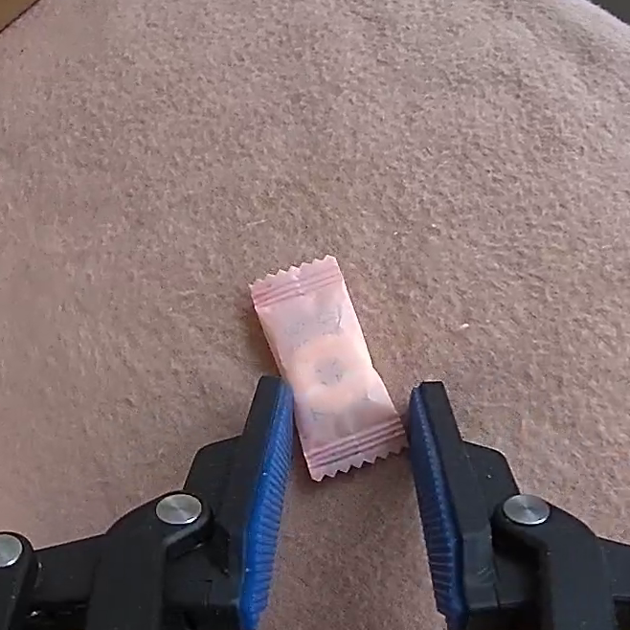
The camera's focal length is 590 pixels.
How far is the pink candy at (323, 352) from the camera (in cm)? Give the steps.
Physical span ≈ 4.9 cm
Edge pixels: (295, 266), (361, 465)
Span in pixels = √((361 - 295)² + (465 - 266)²) = 210 px
Depth = focal length × physical span / span in pixels = 590 × 4.9 / 210 = 13.8 cm
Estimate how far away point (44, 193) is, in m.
0.17
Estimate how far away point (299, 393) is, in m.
0.13
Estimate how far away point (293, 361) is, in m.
0.13
